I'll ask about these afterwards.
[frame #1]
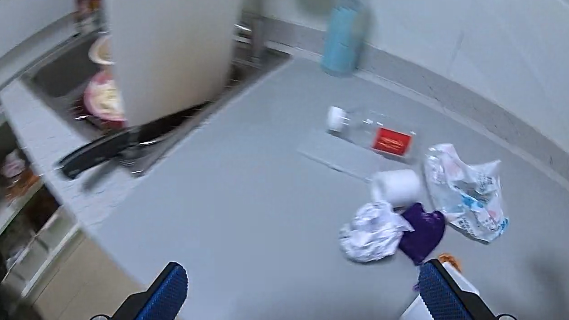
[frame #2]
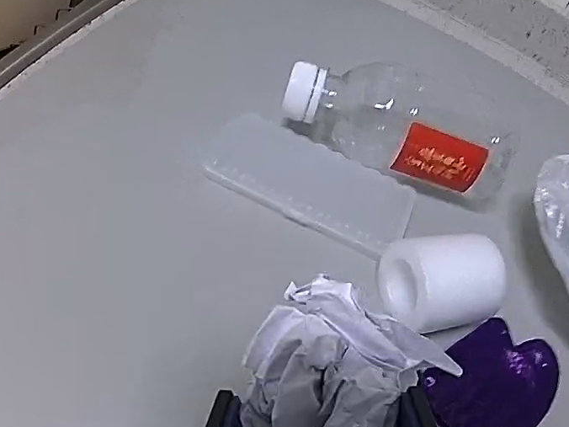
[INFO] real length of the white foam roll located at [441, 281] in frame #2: 6.1 cm
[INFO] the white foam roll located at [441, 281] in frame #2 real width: 4.2 cm
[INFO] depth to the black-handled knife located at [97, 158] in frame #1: 27.7 cm
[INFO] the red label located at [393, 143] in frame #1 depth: 34.3 cm
